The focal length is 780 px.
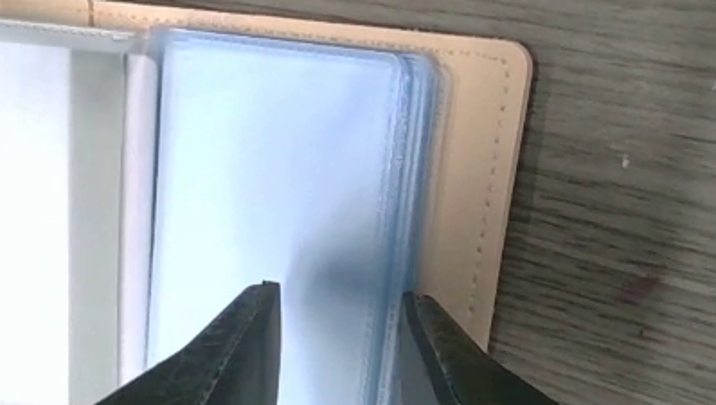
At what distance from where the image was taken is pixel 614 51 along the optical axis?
5.34 inches

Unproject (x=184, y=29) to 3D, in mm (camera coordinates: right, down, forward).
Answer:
(-37, -37, 167)

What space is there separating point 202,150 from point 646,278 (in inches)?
3.61

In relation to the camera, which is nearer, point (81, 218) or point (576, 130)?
point (576, 130)

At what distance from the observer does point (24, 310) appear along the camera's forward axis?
182 mm

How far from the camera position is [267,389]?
0.440ft

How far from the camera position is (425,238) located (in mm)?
152

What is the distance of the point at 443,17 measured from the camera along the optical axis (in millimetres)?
148

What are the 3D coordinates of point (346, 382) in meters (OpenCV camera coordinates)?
(-0.002, 0.037, 0.159)

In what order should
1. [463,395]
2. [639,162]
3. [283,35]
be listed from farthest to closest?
[283,35] > [639,162] > [463,395]

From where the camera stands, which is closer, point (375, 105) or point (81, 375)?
point (375, 105)

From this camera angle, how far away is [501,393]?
93mm

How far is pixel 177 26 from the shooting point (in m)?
0.17

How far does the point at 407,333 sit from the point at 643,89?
58mm

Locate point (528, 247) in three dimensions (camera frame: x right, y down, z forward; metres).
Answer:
(0.032, 0.009, 0.146)

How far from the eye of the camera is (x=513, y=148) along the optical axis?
0.14 m

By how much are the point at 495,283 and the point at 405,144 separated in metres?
0.03

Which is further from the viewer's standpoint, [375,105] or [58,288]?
[58,288]

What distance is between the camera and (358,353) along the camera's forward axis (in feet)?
0.52

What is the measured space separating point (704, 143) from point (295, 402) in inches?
3.71

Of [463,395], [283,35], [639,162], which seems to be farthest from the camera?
[283,35]
